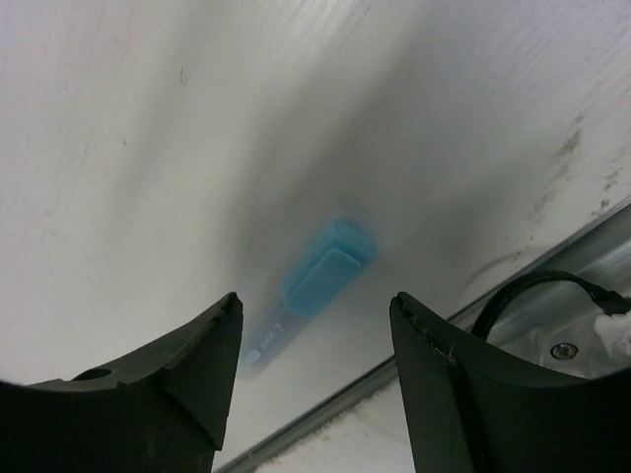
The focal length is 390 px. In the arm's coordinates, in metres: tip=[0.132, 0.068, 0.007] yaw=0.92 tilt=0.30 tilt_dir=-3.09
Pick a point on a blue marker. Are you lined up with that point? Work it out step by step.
Blue marker: pixel (313, 282)
Spot straight below the gripper: (319, 284)
Offset right in the image ≈ -0.003 m
Offset up in the image ≈ 0.000 m
Image right, in the arm's axes = (cos(yaw), sin(yaw)) = (cos(0.92), sin(0.92)) = (0.606, 0.796)
Image up, in the arm's axes = (-sin(yaw), cos(yaw)) = (-0.796, 0.606)
Move = offset right × image right + offset up × image up = -0.003 × (0.606, 0.796) + 0.000 × (-0.796, 0.606) = (-0.002, -0.002) m
New position = tip + move = (0.132, 0.068) + (-0.002, -0.002) = (0.130, 0.066) m
Distance to move = √((-0.002)² + (-0.002)²) = 0.003 m
Lined up (within 0.02 m)? 0.003 < 0.02, so yes
